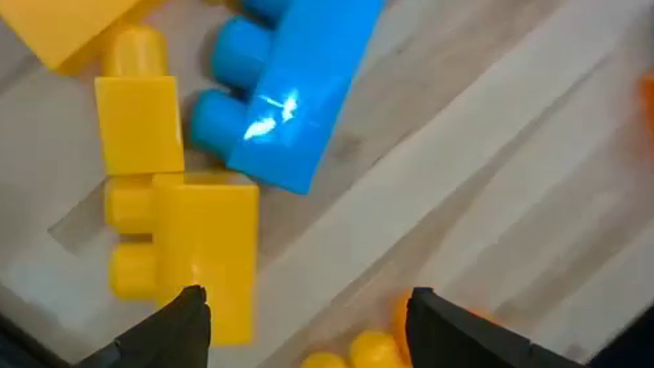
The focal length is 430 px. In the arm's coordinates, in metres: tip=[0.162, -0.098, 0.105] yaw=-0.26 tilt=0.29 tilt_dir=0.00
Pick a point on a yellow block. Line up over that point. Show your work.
Yellow block: at (198, 206)
Where the gripper would land: (258, 245)
Error right in the picture ≈ -0.022 m
Error up in the picture ≈ 0.016 m
Picture right, in the arm's axes = (cos(yaw), sin(yaw)) = (cos(-0.26), sin(-0.26)) = (0.966, -0.257)
Picture up, in the arm's axes = (-sin(yaw), cos(yaw)) = (0.257, 0.966)
Move = error right * picture right + error up * picture up = -0.022 * (0.966, -0.257) + 0.016 * (0.257, 0.966) = (-0.017, 0.021) m
Goal = tip + move = (0.162, -0.098) + (-0.017, 0.021) = (0.145, -0.077) m
Length of the move = sqrt((-0.017)^2 + 0.021^2) = 0.027 m
Lined up to begin with (within 0.02 m)? 0.027 >= 0.02, so no
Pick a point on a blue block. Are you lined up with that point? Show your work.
Blue block: at (288, 63)
Where the gripper would land: (258, 245)
Error right in the picture ≈ 0.021 m
Error up in the picture ≈ 0.068 m
Picture right, in the arm's axes = (cos(yaw), sin(yaw)) = (cos(-0.26), sin(-0.26)) = (0.966, -0.257)
Picture up, in the arm's axes = (-sin(yaw), cos(yaw)) = (0.257, 0.966)
Move = error right * picture right + error up * picture up = 0.021 * (0.966, -0.257) + 0.068 * (0.257, 0.966) = (0.038, 0.060) m
Goal = tip + move = (0.162, -0.098) + (0.038, 0.060) = (0.200, -0.038) m
Length of the move = sqrt(0.038^2 + 0.060^2) = 0.071 m
Lined up (within 0.02 m)? 0.071 >= 0.02, so no
